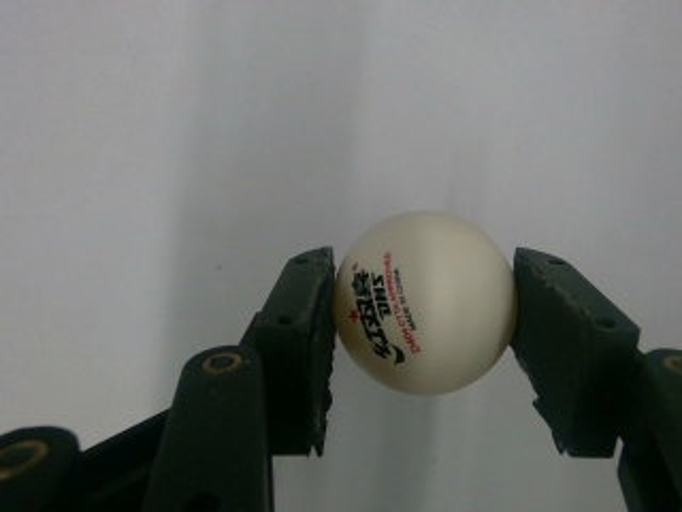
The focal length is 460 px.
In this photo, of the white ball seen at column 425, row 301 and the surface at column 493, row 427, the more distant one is the surface at column 493, row 427.
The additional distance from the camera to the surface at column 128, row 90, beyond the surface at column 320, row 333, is 119 millimetres.
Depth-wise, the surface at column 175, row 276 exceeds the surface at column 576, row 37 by 35 millimetres.
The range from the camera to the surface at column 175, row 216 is 194 millimetres.
